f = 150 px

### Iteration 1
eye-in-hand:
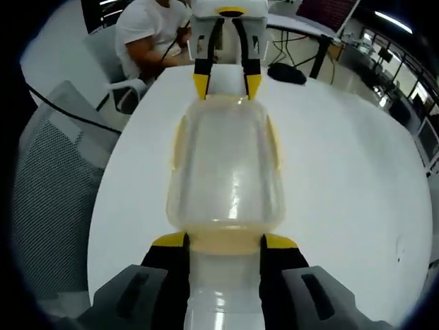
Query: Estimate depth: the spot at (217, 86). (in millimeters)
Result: 279 millimeters

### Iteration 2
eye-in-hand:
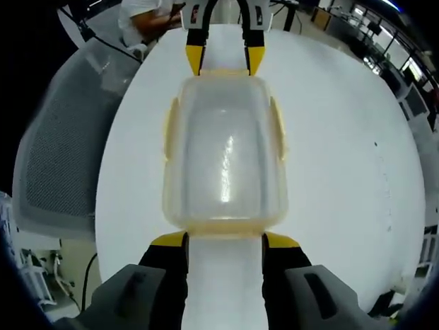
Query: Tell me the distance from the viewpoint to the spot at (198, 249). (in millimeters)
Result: 165 millimeters

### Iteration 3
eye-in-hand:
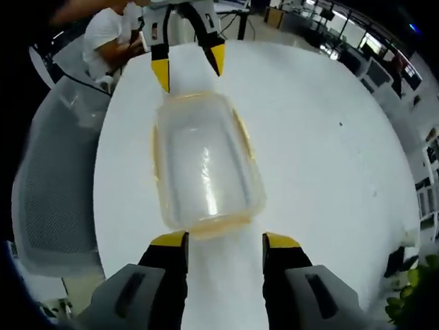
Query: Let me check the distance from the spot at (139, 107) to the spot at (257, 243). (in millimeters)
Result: 342 millimeters
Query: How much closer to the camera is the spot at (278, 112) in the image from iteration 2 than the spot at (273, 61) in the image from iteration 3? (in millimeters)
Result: 168 millimeters
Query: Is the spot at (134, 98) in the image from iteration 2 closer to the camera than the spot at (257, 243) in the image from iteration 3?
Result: Nope
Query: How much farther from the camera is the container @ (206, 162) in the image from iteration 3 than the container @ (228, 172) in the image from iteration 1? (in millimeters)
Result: 67 millimeters
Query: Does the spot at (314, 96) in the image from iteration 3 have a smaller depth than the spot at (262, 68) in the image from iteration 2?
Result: Nope
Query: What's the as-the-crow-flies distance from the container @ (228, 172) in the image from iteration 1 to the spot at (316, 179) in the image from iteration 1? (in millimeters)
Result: 125 millimeters
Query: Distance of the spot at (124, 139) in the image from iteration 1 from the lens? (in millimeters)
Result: 222 millimeters
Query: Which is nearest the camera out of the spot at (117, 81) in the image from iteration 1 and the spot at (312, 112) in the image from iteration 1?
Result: The spot at (312, 112) in the image from iteration 1
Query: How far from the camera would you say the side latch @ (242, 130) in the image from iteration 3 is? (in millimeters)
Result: 259 millimeters
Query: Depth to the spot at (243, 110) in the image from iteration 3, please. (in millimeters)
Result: 278 millimeters
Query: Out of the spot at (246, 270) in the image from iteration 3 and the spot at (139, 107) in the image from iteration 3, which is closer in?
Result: The spot at (246, 270) in the image from iteration 3
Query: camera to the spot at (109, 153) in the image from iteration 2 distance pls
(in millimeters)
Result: 212 millimeters
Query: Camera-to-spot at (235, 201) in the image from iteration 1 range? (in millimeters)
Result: 149 millimeters
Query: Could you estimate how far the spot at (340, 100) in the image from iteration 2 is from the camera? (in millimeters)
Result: 238 millimeters
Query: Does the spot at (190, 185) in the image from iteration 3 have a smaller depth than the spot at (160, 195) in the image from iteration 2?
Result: Nope
